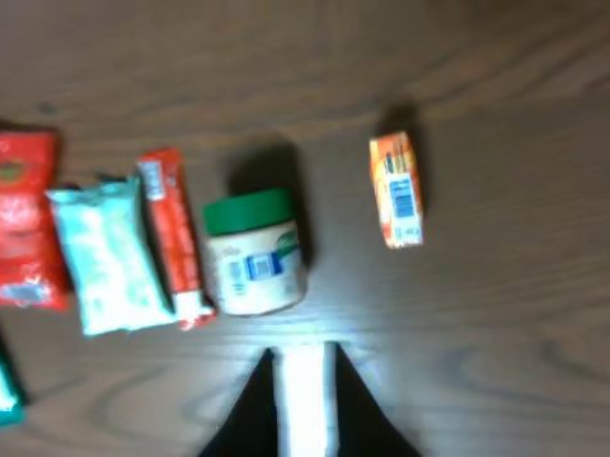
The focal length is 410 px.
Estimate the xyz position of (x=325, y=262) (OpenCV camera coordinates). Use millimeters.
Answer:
(17, 28, 340)

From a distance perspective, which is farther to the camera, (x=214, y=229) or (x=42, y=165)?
(x=42, y=165)

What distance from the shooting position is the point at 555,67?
296 millimetres

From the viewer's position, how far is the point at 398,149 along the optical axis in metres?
0.268

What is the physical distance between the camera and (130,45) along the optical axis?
34.0cm

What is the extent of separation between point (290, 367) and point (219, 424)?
0.300 ft

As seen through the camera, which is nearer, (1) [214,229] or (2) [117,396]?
(1) [214,229]

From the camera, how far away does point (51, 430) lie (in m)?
0.408

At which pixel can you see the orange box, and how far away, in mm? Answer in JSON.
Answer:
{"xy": [395, 191], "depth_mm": 272}

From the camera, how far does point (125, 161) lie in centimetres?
35.5

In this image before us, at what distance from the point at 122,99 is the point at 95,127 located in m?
0.036

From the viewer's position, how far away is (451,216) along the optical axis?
320 mm

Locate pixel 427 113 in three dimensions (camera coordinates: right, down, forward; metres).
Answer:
(0.092, -0.087, 0.313)

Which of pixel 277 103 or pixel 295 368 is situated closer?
pixel 277 103

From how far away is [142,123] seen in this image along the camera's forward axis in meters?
0.348

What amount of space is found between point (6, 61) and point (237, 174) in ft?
0.781

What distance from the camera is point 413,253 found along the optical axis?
1.079ft

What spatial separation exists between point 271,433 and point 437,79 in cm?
29.7
